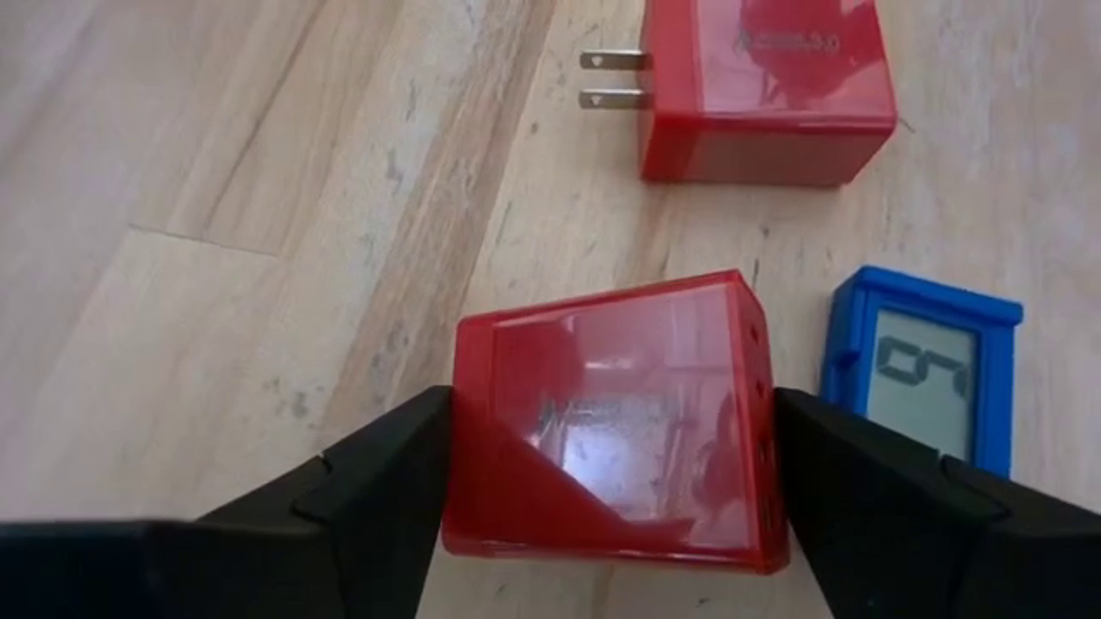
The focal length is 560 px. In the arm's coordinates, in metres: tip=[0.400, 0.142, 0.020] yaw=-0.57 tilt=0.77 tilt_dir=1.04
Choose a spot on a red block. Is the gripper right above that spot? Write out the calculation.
Red block: pixel (613, 437)
Spot straight below the gripper: (607, 407)
Error right in the image ≈ 0.000 m
Error up in the image ≈ -0.009 m
Image right, in the arm's axes = (cos(yaw), sin(yaw)) = (cos(-0.57), sin(-0.57)) = (0.842, -0.540)
Image up, in the arm's axes = (-sin(yaw), cos(yaw)) = (0.540, 0.842)
Move = error right × image right + error up × image up = 0.000 × (0.842, -0.540) + (-0.009) × (0.540, 0.842) = (-0.005, -0.008) m
New position = tip + move = (0.400, 0.142) + (-0.005, -0.008) = (0.395, 0.134) m
Length of the move = √((-0.005)² + (-0.008)²) = 0.009 m
Lined up (within 0.02 m)? 0.009 < 0.02, so yes
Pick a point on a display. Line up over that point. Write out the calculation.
Display: pixel (919, 372)
Spot straight below the gripper: (607, 407)
Error right in the image ≈ 0.069 m
Error up in the image ≈ 0.010 m
Image right, in the arm's axes = (cos(yaw), sin(yaw)) = (cos(-0.57), sin(-0.57)) = (0.842, -0.540)
Image up, in the arm's axes = (-sin(yaw), cos(yaw)) = (0.540, 0.842)
Move = error right × image right + error up × image up = 0.069 × (0.842, -0.540) + 0.010 × (0.540, 0.842) = (0.063, -0.029) m
New position = tip + move = (0.400, 0.142) + (0.063, -0.029) = (0.463, 0.113) m
Length of the move = √(0.063² + (-0.029)²) = 0.069 m
Lined up before the move (within 0.02 m)? 0.069 ≥ 0.02, so no
